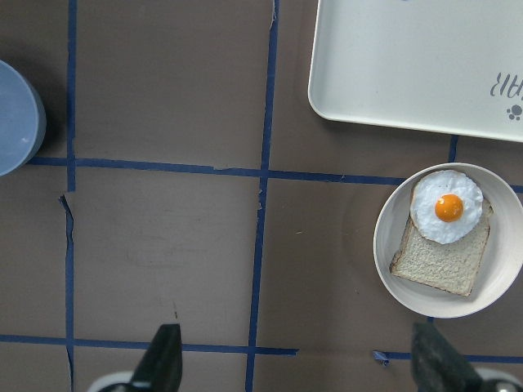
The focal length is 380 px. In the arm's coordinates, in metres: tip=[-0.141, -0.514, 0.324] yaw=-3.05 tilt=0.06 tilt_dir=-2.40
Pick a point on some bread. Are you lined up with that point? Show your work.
Bread: at (447, 267)
Going straight down, the gripper lands at: (263, 222)
Gap right in the picture: about 0.233 m
Gap up in the picture: about -0.061 m
Picture right, in the arm's axes = (cos(yaw), sin(yaw)) = (cos(-3.05), sin(-3.05)) = (-0.996, -0.091)
Picture up, in the arm's axes = (-sin(yaw), cos(yaw)) = (0.091, -0.996)
Move = gap right * picture right + gap up * picture up = 0.233 * (-0.996, -0.091) + (-0.061) * (0.091, -0.996) = (-0.238, 0.040) m
New position = tip + move = (-0.141, -0.514) + (-0.238, 0.040) = (-0.379, -0.474) m
Length of the move = sqrt((-0.238)^2 + 0.040^2) = 0.241 m
Lined up (within 0.02 m)? 0.241 >= 0.02, so no
